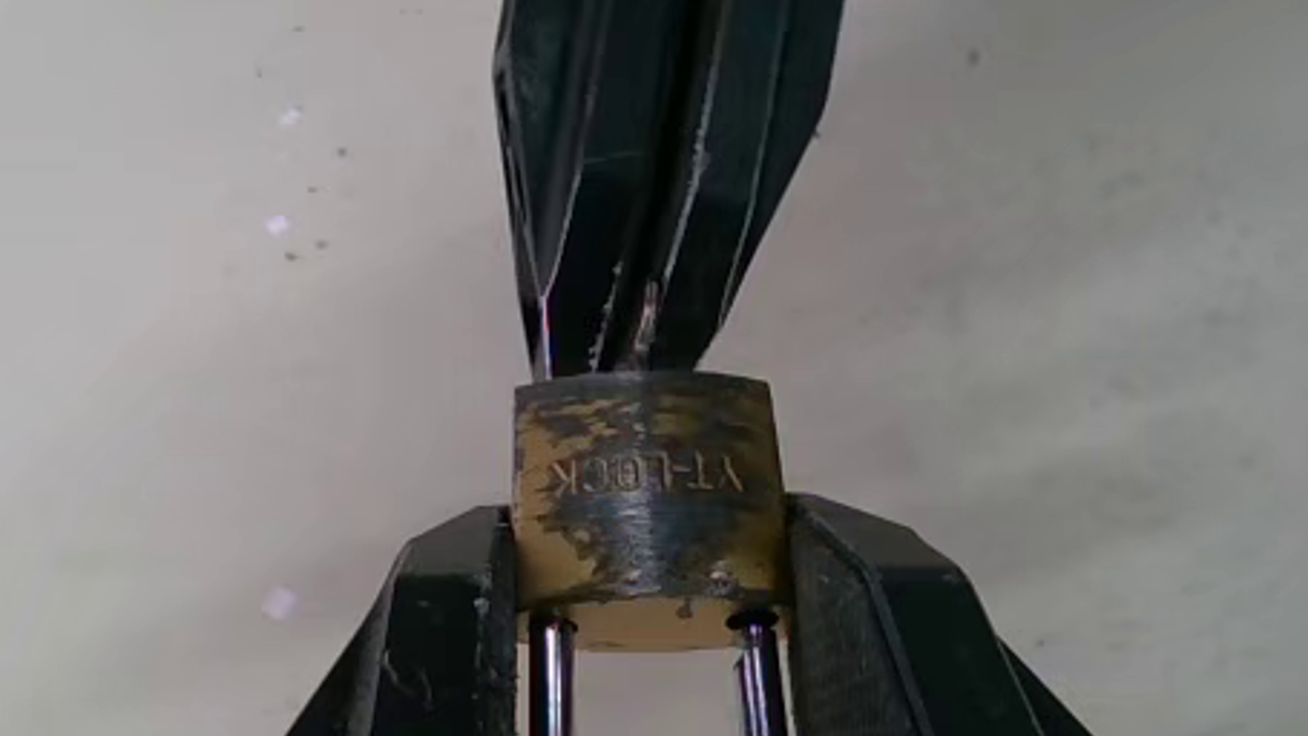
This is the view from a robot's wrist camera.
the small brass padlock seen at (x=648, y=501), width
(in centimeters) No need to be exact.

Probably around 2 cm.

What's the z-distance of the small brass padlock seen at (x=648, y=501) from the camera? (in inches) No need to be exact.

I'd say 4 in.

